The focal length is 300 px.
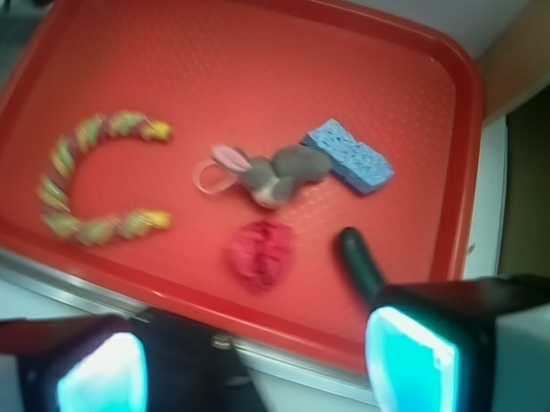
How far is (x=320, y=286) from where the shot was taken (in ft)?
0.76

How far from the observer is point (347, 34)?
0.920 feet

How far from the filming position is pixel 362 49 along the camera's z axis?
0.28m

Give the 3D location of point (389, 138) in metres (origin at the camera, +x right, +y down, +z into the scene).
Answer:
(0.099, -0.058, 0.262)

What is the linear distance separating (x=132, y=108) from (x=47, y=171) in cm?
8.8

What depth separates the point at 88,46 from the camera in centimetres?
25.7

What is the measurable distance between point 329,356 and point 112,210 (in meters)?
0.20

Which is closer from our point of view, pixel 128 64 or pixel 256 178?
pixel 256 178

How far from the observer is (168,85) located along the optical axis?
25.4cm

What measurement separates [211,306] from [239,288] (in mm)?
26

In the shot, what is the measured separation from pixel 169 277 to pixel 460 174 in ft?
0.82

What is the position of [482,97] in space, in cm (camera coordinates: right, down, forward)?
(18.5, -9.6, 25.9)

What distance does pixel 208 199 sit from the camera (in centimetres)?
23.6

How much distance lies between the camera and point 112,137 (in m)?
0.24

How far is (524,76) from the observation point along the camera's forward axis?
0.21 m

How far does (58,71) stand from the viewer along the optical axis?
24.9cm

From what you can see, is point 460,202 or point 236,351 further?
point 460,202

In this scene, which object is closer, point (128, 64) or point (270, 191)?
point (270, 191)

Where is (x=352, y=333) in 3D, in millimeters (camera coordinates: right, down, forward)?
(60, 98, 227)

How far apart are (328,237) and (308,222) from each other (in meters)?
0.02

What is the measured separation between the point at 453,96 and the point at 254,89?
185mm
